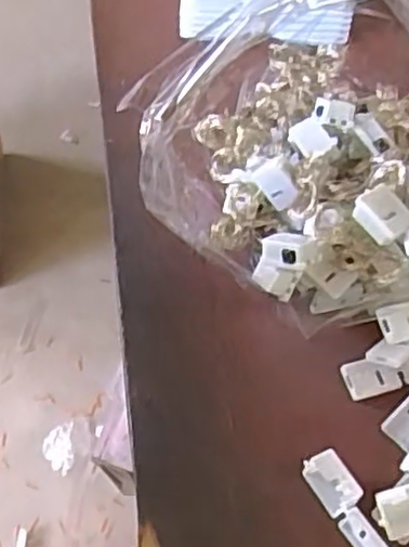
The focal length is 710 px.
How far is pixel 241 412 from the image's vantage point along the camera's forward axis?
365 mm

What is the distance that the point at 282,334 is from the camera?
394 mm

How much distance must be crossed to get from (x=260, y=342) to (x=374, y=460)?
85 millimetres

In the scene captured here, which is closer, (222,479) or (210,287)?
(222,479)

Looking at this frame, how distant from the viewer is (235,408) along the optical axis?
0.366 meters

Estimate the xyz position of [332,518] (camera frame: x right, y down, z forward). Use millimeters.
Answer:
(59, 113, 333)

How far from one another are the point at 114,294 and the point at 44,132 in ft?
1.773

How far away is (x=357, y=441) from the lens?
35.5cm

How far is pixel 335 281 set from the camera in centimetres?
37.3

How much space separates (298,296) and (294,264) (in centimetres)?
4.3

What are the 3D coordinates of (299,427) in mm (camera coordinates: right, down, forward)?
(47, 77, 357)

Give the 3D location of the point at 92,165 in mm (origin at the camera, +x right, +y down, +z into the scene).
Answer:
(-234, -227, 1461)

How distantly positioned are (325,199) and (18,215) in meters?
1.151

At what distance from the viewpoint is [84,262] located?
1324 mm

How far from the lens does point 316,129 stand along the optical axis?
1.319 ft

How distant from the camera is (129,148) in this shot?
0.471 meters

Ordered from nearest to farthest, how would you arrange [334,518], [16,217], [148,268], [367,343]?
[334,518] < [367,343] < [148,268] < [16,217]

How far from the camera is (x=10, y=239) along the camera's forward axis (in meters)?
1.424

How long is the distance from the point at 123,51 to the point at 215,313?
0.873 ft

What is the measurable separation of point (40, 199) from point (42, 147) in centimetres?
22.2

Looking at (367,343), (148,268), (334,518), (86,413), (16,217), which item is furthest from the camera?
(16,217)

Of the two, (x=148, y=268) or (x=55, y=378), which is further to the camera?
(x=55, y=378)

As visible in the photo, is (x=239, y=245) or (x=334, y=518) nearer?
(x=334, y=518)
